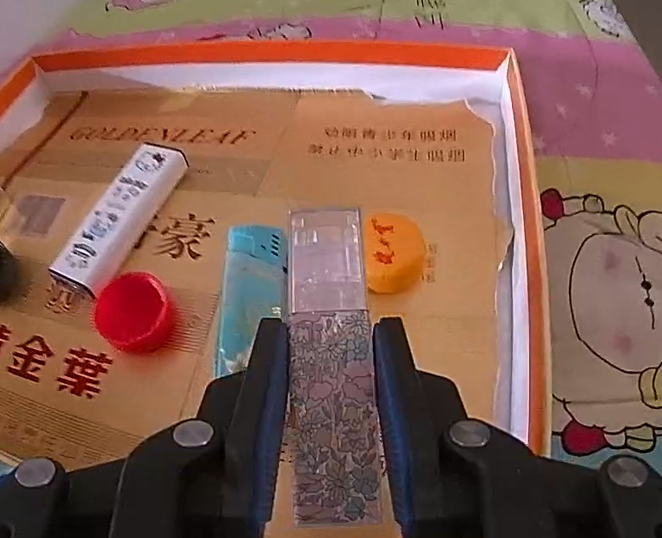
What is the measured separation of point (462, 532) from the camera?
71mm

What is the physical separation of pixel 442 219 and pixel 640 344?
94 mm

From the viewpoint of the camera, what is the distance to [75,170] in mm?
249

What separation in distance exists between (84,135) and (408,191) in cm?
18.9

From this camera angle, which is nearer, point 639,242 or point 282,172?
point 639,242

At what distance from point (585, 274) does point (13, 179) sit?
0.29 meters

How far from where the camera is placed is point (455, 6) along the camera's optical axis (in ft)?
1.09

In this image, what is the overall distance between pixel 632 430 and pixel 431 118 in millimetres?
173

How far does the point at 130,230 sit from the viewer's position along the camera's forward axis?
207 millimetres

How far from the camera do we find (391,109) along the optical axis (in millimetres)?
256

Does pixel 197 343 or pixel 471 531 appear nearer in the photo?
pixel 471 531

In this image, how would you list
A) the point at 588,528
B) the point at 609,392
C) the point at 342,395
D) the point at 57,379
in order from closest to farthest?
1. the point at 588,528
2. the point at 342,395
3. the point at 609,392
4. the point at 57,379

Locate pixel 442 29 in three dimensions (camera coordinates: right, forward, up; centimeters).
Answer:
(7.4, 31.1, 15.6)

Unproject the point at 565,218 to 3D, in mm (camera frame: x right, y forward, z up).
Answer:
(101, 207, 20)

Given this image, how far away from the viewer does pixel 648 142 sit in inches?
9.09

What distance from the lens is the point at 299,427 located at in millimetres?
113

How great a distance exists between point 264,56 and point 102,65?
4.30 inches

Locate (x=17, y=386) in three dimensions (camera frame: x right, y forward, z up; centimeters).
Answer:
(-12.5, 17.9, -5.1)

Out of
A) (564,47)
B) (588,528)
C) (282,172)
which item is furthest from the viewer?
(564,47)

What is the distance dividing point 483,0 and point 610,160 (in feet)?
0.61

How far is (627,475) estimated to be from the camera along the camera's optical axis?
0.221ft

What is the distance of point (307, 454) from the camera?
111mm

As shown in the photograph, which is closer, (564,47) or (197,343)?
(197,343)
